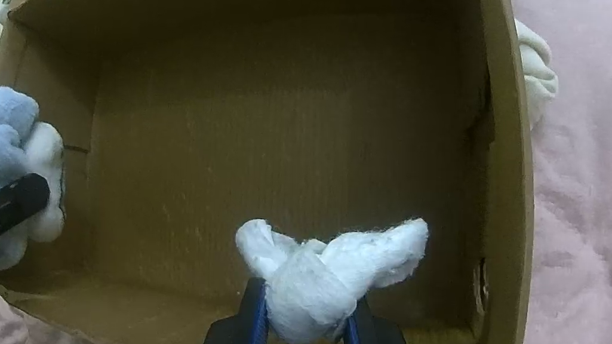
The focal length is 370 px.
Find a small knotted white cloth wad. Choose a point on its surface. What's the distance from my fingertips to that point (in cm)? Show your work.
Where the fingertips would meet: pixel (311, 299), depth ≈ 12.9 cm
Small knotted white cloth wad: pixel (315, 280), depth ≈ 10.4 cm
Forward = object depth - fingertip depth = 10.4 - 12.9 = -2.5 cm
Right of the fingertips ≈ 0.1 cm
Down from the fingertips ≈ -1.3 cm
Distance = sqrt(forward^2 + right^2 + down^2) = sqrt((-2.5)^2 + 0.1^2 + (-1.3)^2) = 2.8 cm
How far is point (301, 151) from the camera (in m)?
0.207
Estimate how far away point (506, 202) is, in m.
0.100
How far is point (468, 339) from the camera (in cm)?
13.7
